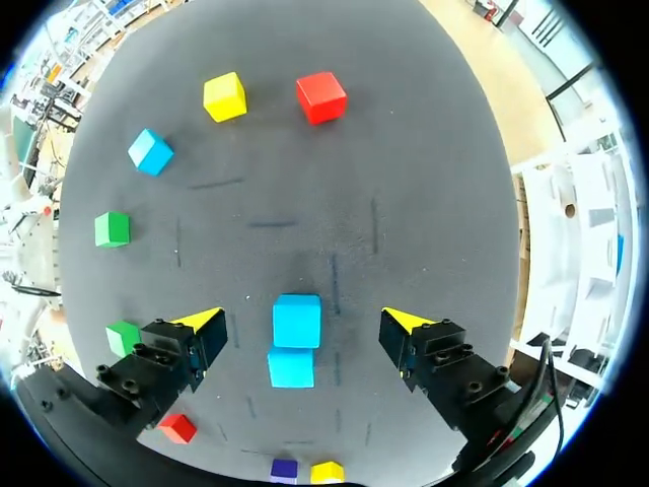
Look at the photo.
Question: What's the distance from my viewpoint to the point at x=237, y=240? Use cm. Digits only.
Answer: 16.0

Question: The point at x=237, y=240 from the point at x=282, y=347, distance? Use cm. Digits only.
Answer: 8.6

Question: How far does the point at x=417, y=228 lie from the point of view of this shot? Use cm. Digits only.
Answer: 15.6

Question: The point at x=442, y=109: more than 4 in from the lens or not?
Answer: yes

